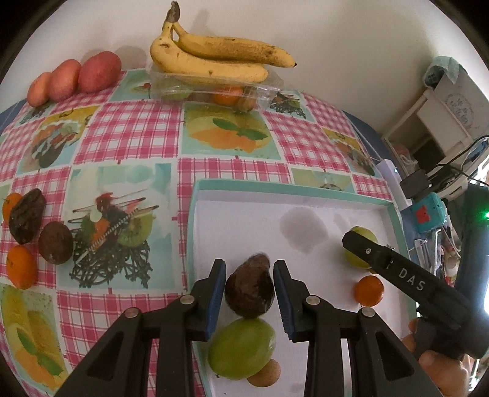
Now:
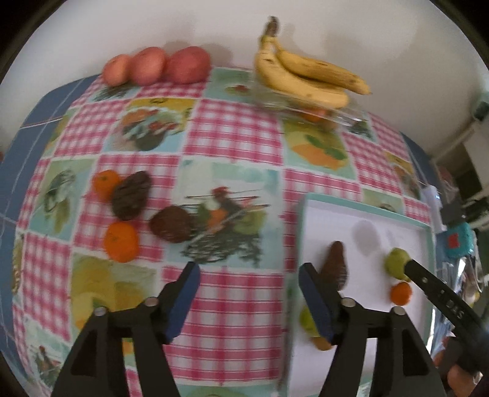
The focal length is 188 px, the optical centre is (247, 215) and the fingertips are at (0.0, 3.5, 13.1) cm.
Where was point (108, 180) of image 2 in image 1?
[10, 202]
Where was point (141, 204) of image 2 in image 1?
[33, 224]
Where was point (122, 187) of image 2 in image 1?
[16, 207]
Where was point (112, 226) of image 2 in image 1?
[10, 251]
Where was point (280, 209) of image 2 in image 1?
[173, 209]
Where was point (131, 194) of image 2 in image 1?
[22, 214]
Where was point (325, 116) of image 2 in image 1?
[237, 94]
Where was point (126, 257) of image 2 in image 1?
[24, 283]
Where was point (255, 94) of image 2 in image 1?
[154, 85]
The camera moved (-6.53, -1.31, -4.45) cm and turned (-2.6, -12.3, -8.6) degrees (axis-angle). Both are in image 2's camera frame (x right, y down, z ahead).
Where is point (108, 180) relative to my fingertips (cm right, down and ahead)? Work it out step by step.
Match in image 1: (10, 202)
Lens distortion: too large to triangulate
Estimated depth ≈ 15.4 cm
Right of the camera ≈ -14.5 cm
Down from the camera ≈ -3.6 cm
Offset = (right, down, depth) - fingertips = (-14.5, -3.6, 15.4) - (0.0, 3.5, 13.1) = (-14.5, -7.1, 2.3) cm
Between the fingers? no
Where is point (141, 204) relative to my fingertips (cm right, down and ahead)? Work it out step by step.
Match in image 1: (33, 224)
Lens distortion: too large to triangulate
Estimated depth ≈ 16.6 cm
Right of the camera ≈ -10.7 cm
Down from the camera ≈ -1.0 cm
Offset = (right, down, depth) - fingertips = (-10.7, -1.0, 16.6) - (0.0, 3.5, 13.1) = (-10.7, -4.5, 3.5) cm
Between the fingers? no
